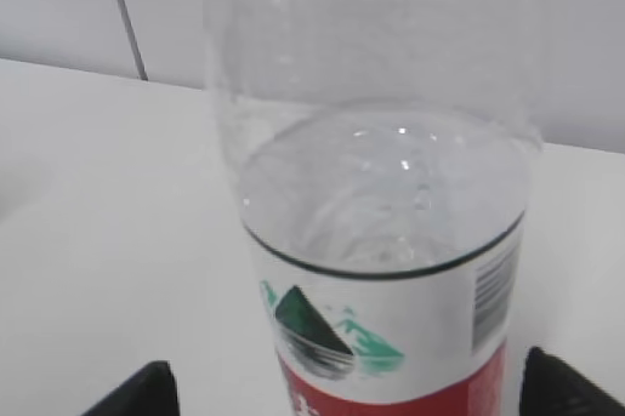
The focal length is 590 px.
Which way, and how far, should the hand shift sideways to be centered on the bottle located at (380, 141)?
right 1.0 inches

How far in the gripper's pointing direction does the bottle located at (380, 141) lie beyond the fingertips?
11.4 inches

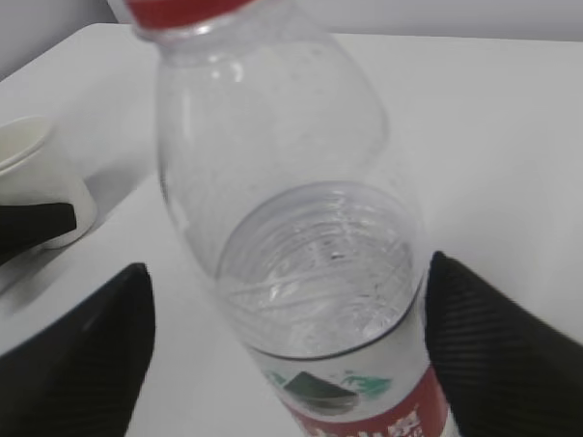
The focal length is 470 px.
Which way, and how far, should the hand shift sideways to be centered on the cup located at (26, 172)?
left 7.3 inches

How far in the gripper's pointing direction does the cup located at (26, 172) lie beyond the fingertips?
8.8 inches

